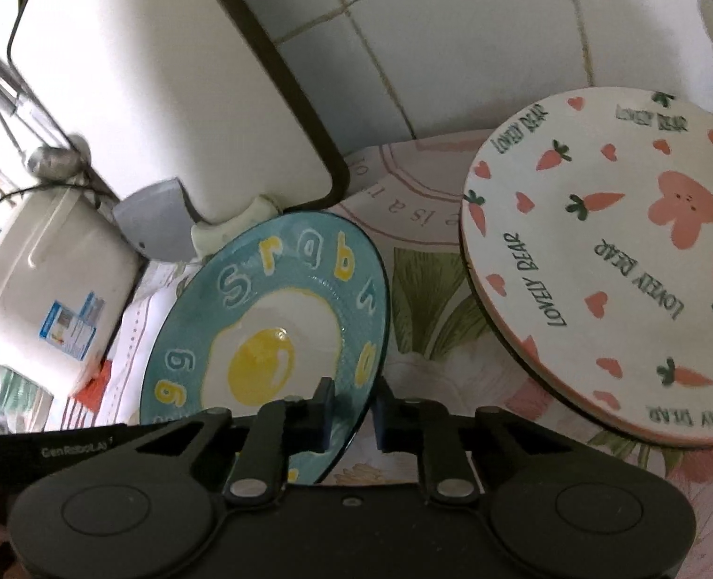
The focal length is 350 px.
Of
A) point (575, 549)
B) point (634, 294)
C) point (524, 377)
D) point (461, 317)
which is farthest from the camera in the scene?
point (461, 317)

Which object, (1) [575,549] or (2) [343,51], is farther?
(2) [343,51]

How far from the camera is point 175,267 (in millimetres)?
351

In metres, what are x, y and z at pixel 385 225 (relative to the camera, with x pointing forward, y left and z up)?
(0.226, -0.019, 0.042)

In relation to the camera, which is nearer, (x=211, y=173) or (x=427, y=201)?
(x=427, y=201)

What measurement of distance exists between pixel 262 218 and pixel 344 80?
0.421 ft

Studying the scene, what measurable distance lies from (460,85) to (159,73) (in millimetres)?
226

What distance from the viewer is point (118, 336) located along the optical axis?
35.1 cm

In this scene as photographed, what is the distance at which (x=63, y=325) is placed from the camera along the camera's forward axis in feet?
0.96

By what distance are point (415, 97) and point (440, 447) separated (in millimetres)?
247

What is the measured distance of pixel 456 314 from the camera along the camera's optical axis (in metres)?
0.17

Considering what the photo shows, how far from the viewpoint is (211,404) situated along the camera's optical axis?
211 mm

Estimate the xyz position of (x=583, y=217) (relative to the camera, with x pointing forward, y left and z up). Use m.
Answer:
(0.144, -0.112, 0.037)

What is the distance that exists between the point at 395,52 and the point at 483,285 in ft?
0.61

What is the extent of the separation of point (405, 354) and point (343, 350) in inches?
1.37

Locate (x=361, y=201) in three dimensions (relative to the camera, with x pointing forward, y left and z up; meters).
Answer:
(0.248, -0.004, 0.064)

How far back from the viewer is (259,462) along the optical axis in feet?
0.20

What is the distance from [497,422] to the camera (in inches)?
3.15

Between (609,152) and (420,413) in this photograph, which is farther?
(609,152)

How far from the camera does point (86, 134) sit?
258 mm

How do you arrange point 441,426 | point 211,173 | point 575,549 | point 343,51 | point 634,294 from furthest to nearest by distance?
point 211,173
point 343,51
point 634,294
point 441,426
point 575,549

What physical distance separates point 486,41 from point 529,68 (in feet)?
0.12

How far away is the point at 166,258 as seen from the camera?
0.36 meters
